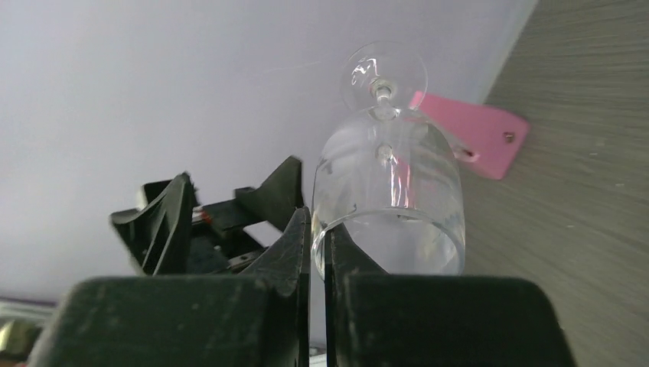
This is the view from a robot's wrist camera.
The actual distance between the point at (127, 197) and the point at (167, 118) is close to 16.0 cm.
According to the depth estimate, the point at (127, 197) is 58.5 cm from the camera.
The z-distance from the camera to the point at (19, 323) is 58.1 cm.
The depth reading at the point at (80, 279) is 60.5 cm.
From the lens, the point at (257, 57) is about 58.1 cm away.
